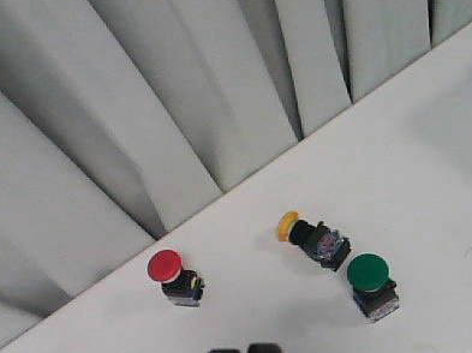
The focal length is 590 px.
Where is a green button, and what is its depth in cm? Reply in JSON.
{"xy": [368, 269], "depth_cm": 54.7}
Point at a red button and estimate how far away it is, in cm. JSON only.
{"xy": [165, 265], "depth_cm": 62.9}
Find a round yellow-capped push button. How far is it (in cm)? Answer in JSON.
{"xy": [287, 221], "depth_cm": 65.7}
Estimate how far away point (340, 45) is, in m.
0.689
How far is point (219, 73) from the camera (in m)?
0.601
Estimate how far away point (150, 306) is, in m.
0.701
